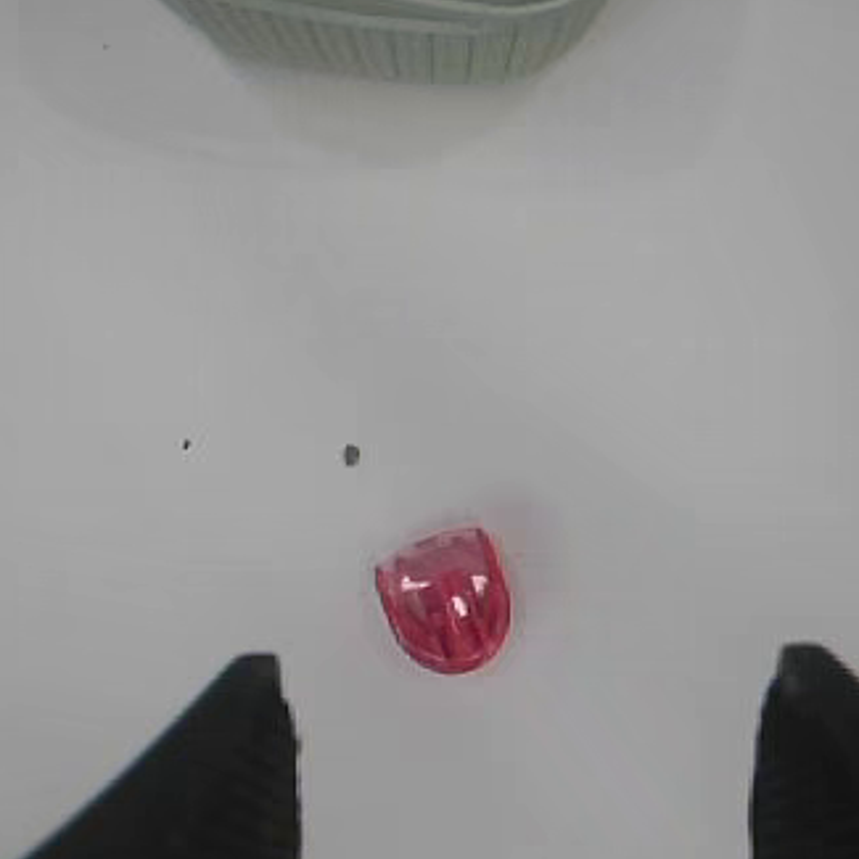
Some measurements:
Please tell me the depth of the red pencil sharpener located at (450, 603) as seen from the camera. Give it in m. Just the number.
=> 0.380
How far is the red pencil sharpener located at (450, 603) laterally from where the fingertips are? Give it in m.
=> 0.016 left
